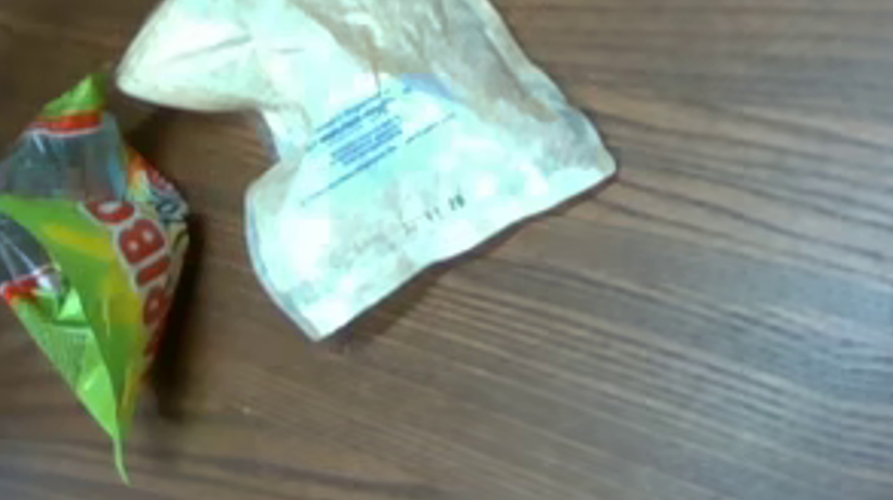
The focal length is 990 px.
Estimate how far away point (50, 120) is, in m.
0.431
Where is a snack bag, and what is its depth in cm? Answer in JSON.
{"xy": [80, 214], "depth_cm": 40.4}
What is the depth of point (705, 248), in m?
0.350
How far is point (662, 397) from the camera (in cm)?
34.5
